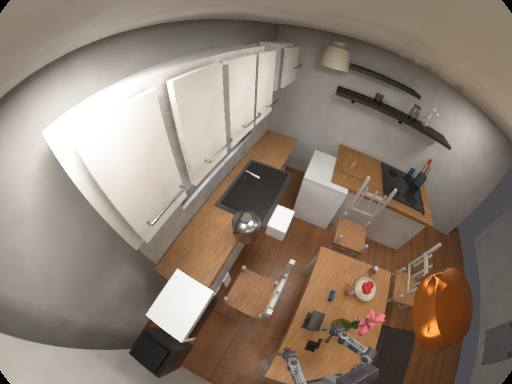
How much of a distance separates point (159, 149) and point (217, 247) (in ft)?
3.95

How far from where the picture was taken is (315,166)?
254.4 centimetres

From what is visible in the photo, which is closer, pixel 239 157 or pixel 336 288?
pixel 336 288

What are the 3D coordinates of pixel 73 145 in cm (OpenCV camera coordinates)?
(-59.1, -15.1, 39.1)

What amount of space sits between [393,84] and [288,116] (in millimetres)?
1834

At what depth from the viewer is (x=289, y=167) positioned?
384.3 cm

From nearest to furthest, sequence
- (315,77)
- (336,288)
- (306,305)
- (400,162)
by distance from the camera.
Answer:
(306,305), (336,288), (315,77), (400,162)

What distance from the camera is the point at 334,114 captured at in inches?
103.81

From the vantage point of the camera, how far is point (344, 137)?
282.3 cm

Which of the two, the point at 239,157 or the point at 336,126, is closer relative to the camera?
the point at 239,157

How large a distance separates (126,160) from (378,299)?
2.35 m

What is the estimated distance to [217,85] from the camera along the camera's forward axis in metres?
0.89

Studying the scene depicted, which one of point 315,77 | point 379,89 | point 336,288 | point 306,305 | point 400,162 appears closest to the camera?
point 306,305

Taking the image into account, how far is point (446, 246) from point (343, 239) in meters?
3.24

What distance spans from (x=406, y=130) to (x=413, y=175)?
2.966 feet

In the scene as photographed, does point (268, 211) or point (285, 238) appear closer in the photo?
point (268, 211)

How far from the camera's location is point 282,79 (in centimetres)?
181.1

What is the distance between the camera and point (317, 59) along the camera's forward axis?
2139mm

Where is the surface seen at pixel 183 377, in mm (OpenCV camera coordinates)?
(-784, 2005, 1211)

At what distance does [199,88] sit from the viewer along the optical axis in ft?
2.57

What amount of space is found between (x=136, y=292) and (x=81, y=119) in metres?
1.86

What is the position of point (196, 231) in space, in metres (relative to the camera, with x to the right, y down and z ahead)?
(-0.596, 0.395, 1.792)

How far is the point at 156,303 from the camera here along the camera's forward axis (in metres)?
1.02
